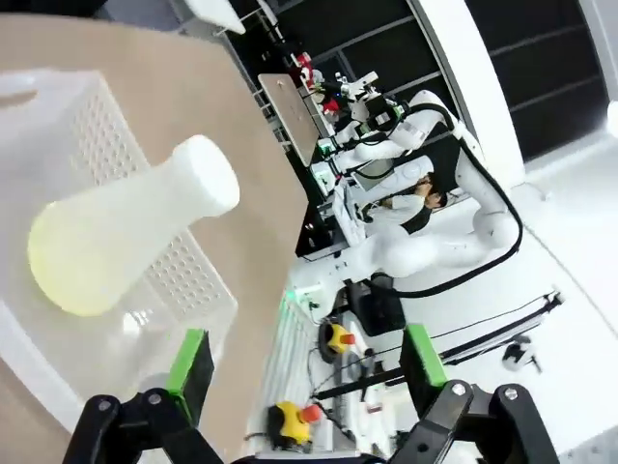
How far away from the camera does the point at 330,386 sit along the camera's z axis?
1.070m

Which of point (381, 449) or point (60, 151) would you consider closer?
point (60, 151)

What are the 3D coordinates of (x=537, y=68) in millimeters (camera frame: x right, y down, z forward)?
(3071, -2275, 3578)

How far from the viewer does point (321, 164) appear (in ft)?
6.924

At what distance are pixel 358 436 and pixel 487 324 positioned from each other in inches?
86.64

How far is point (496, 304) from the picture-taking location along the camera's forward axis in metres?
2.751

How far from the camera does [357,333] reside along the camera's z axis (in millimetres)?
1428

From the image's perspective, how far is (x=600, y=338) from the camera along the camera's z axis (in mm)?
1812

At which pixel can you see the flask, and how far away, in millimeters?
[116, 242], 209 millimeters

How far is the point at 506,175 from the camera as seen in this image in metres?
4.310

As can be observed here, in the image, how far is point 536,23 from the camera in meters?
3.280

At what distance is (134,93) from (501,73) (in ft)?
15.376

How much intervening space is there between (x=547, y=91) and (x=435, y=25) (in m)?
1.850

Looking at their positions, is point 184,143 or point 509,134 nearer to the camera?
point 184,143

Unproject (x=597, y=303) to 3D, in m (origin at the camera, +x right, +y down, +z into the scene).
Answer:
(2.296, 0.513, 2.064)

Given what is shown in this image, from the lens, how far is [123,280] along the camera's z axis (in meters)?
0.239

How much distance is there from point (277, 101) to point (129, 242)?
185.5 cm

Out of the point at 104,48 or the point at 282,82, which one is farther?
the point at 282,82
